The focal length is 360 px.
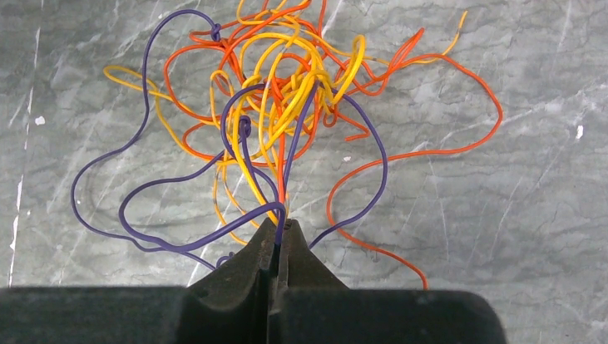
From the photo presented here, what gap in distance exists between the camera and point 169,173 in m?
0.224

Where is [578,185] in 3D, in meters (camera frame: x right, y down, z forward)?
(0.153, 0.008, 0.203)

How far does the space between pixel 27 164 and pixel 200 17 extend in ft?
0.491

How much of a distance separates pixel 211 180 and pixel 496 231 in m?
0.169

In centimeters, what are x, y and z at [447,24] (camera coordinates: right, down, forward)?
(8.3, -8.6, 21.3)

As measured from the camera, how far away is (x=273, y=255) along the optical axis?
3.94 inches

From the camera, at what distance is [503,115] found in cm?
20.8

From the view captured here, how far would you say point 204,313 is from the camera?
39mm

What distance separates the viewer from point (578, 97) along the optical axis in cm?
20.5

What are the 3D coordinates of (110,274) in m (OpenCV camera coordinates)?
(-0.124, 0.066, 0.224)

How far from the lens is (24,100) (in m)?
0.235

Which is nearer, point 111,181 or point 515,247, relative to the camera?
point 515,247

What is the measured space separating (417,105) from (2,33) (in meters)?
0.275

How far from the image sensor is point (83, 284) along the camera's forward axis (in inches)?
8.88

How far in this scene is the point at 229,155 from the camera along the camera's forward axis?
8.55 inches

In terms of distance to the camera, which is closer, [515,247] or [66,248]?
[515,247]

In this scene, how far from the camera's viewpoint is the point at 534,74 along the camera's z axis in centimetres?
20.8

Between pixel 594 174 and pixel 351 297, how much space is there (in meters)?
0.232

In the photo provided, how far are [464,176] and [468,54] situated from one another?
0.232 ft

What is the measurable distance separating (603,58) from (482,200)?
0.337ft
